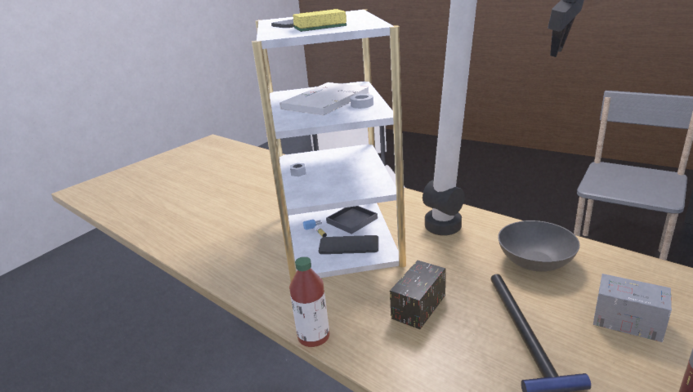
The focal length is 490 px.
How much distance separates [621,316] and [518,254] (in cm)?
29.7

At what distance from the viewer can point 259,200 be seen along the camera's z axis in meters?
1.59

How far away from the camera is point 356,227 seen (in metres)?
1.34

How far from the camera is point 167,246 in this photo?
4.527 ft

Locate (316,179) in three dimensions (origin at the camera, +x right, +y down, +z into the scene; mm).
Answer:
(-75, -42, 1226)

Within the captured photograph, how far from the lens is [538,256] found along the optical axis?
118.7 centimetres

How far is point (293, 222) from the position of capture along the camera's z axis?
1412 mm

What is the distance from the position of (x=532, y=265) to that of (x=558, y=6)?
28.69 inches

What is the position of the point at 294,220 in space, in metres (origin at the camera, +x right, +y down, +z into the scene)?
(-0.151, 0.073, 1.420)

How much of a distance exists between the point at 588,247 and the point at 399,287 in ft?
1.76

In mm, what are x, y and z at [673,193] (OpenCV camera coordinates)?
(1524, -10, 2272)

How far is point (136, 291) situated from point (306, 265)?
2128mm

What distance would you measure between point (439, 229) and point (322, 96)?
470mm

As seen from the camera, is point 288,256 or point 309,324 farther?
point 288,256

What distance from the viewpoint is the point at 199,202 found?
1617 mm

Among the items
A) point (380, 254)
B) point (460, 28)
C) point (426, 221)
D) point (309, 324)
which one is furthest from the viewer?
point (426, 221)

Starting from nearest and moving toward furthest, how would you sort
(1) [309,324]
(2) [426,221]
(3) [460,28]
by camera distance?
(1) [309,324]
(3) [460,28]
(2) [426,221]

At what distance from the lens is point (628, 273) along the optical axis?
111.0 centimetres

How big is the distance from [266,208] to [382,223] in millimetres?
391

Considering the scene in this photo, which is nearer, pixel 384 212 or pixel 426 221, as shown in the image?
pixel 426 221

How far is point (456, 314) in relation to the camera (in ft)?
3.39

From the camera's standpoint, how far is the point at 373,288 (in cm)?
113.4

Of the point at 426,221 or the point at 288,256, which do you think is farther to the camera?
the point at 426,221
